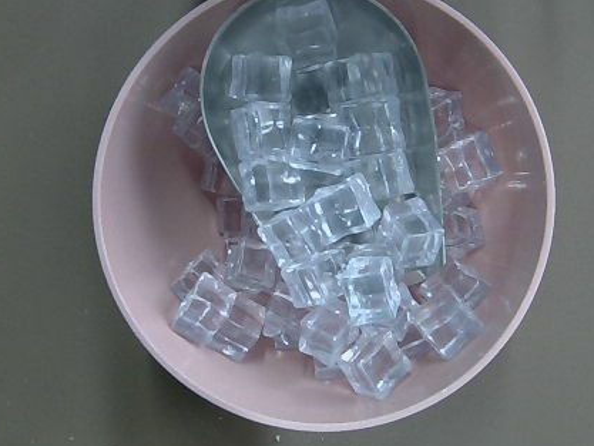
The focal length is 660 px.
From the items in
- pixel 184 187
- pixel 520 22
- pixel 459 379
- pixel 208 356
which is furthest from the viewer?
pixel 520 22

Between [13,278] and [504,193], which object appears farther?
[13,278]

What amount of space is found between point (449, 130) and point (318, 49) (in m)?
0.082

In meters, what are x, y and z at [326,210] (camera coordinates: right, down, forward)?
(0.013, -0.006, 0.289)

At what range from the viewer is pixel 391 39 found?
0.283 metres

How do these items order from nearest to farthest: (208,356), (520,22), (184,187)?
1. (208,356)
2. (184,187)
3. (520,22)

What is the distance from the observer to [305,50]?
0.291 metres

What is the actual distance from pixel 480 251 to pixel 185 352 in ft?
0.502

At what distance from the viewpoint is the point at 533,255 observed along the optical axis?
285 mm

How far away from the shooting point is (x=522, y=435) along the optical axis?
368mm

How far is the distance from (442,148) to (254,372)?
143mm

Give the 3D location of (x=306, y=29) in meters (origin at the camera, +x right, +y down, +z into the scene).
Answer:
(0.004, -0.085, 0.287)

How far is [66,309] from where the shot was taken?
38.1cm

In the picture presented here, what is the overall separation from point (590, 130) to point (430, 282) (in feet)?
0.485

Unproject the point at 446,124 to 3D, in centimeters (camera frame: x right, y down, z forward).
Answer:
(7.4, -4.9, 32.7)

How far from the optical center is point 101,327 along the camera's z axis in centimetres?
38.0

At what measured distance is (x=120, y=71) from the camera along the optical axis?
0.383m

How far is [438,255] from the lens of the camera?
0.291 metres

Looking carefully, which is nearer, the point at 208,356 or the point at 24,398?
the point at 208,356

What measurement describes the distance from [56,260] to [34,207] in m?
0.033

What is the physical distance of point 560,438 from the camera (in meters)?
0.368

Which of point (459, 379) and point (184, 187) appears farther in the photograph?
point (184, 187)

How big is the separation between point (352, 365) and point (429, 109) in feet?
0.394
